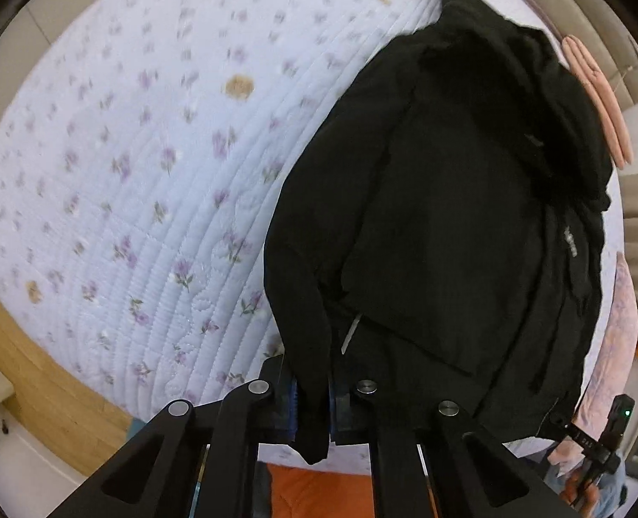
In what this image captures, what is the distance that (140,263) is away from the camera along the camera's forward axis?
123mm

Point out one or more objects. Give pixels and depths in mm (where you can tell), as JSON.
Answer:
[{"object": "floral quilted bed", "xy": [151, 168], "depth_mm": 124}, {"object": "large black jacket", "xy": [448, 197], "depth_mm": 147}, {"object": "pink pillow", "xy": [597, 100]}]

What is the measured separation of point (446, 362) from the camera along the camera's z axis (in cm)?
14.7

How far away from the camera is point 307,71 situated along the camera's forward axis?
5.92 inches

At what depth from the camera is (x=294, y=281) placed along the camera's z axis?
0.104 metres

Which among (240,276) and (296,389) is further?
(240,276)

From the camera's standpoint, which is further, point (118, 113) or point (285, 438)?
point (118, 113)

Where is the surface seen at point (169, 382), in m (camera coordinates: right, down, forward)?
(-0.091, 0.074, 0.127)

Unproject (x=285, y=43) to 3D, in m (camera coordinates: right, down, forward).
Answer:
(-0.024, -0.162, 0.146)

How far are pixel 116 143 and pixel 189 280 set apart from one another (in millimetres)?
103

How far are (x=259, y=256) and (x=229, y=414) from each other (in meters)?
0.093

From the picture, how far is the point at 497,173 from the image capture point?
0.509ft

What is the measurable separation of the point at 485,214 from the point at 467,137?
0.057 metres

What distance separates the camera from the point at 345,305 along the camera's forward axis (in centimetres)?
13.8

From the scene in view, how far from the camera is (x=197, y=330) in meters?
0.133

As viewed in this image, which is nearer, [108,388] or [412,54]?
[108,388]

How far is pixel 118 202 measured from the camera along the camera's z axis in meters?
0.118

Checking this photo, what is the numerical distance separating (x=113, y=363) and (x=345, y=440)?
14.7 centimetres
